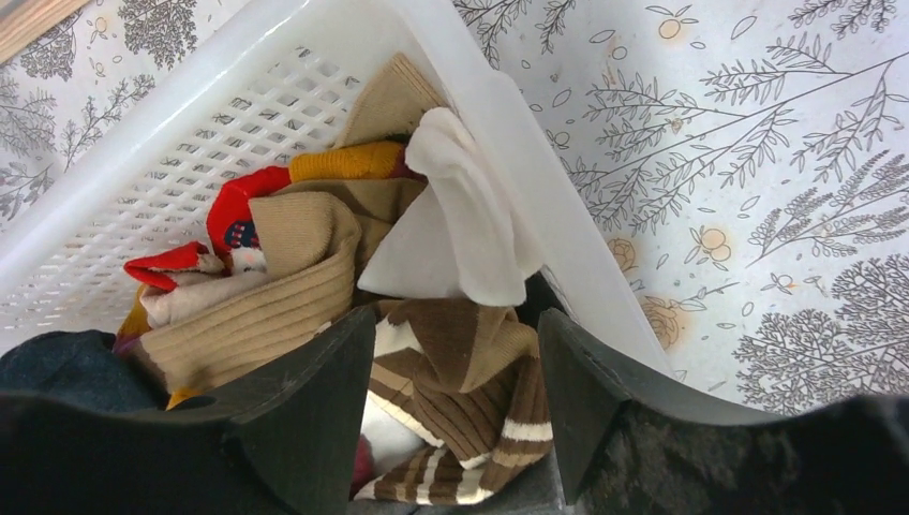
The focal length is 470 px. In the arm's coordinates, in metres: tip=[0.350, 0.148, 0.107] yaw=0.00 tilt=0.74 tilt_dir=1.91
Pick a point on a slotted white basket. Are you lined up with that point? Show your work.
Slotted white basket: at (248, 107)
Where the gripper would land if lowered straight down: (467, 308)
Error right in the picture ≈ -0.086 m
Error up in the picture ≈ 0.071 m
Picture right, in the arm's axes = (cos(yaw), sin(yaw)) = (cos(0.00), sin(0.00)) = (1.000, 0.000)
Picture up, in the arm's axes = (-sin(yaw), cos(yaw)) = (0.000, 1.000)
Move = error right × picture right + error up × picture up = -0.086 × (1.000, 0.000) + 0.071 × (0.000, 1.000) = (-0.086, 0.071) m
Target = tip + move = (0.350, 0.148) + (-0.086, 0.071) = (0.264, 0.219) m
Distance to move = √((-0.086)² + 0.071²) = 0.112 m
Lined up (within 0.02 m)? 0.112 ≥ 0.02, so no
